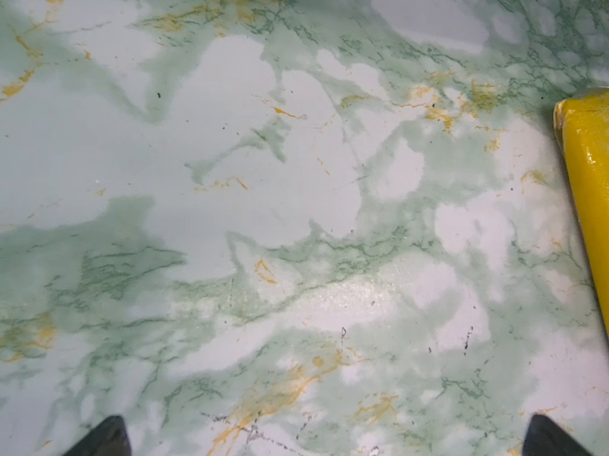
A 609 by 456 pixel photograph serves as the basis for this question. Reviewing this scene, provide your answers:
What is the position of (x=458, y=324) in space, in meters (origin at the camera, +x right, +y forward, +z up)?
(0.083, 0.216, -0.048)

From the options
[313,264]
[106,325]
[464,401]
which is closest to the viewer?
[106,325]

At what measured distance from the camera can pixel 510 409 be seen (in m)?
0.22

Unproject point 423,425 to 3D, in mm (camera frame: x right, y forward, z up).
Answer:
(60, 202, -90)

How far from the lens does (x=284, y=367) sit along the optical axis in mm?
182

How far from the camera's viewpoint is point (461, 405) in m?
0.21

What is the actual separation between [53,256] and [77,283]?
0.01 metres

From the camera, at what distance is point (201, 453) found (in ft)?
0.55

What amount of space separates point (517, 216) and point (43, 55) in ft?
0.83

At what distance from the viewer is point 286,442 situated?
17.9 cm

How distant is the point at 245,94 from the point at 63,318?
11.3 cm

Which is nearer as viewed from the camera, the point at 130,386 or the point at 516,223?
the point at 130,386

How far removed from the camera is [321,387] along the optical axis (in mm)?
186

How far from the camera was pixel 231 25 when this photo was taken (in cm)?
19.0

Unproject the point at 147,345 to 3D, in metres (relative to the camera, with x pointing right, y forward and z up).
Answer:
(-0.060, 0.164, -0.042)

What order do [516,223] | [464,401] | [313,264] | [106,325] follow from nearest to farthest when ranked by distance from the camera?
1. [106,325]
2. [313,264]
3. [464,401]
4. [516,223]

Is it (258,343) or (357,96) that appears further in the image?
(357,96)

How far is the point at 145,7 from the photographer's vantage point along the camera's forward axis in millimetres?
177

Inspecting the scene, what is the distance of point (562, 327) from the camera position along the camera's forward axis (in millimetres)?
244

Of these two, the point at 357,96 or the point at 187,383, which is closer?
the point at 187,383

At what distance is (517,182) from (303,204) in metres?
0.14

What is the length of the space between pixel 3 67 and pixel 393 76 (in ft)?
0.58

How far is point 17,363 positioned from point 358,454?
0.14 meters
